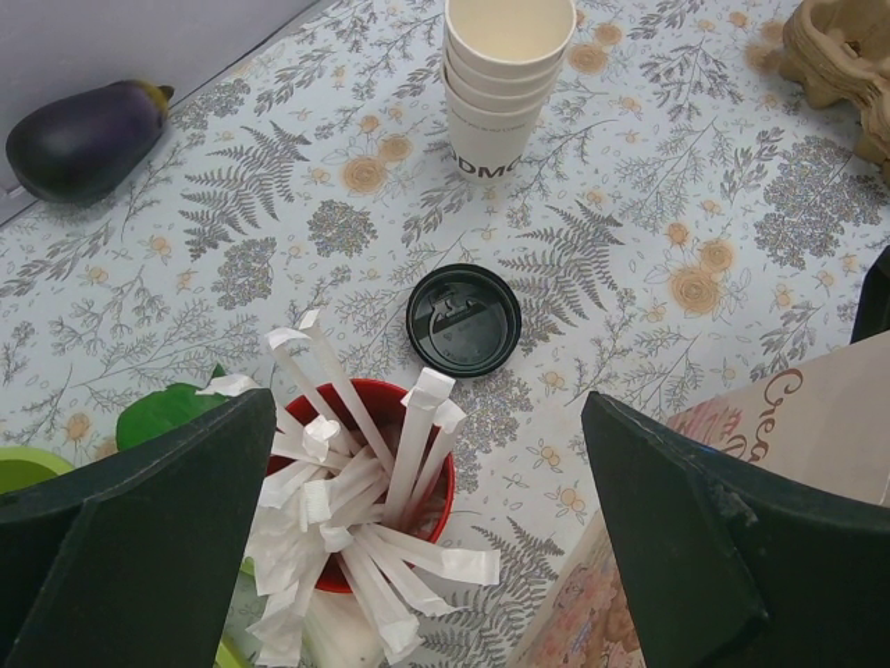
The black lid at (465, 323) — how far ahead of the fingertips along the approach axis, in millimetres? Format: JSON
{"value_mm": 212}

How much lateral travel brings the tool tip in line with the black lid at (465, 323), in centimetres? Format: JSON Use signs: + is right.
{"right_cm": 2.5}

